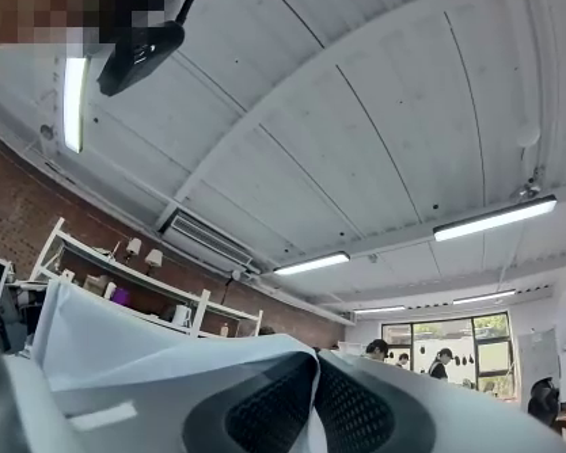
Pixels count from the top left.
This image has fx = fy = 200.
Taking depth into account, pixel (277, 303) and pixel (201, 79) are 4.24 m apart.
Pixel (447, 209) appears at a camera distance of 1.79 m.
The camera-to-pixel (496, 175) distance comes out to 1.28 m.
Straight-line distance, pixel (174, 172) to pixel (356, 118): 2.02 m.
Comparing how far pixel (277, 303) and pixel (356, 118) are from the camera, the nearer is pixel (356, 118).
